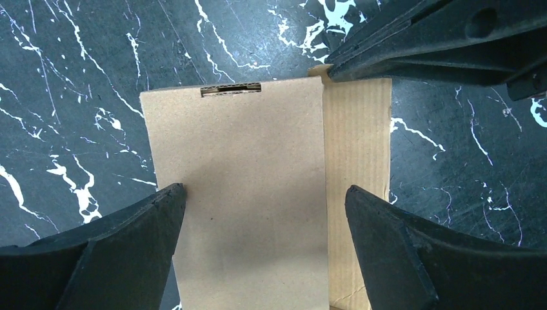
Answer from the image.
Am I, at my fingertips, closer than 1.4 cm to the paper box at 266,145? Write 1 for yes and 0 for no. 0
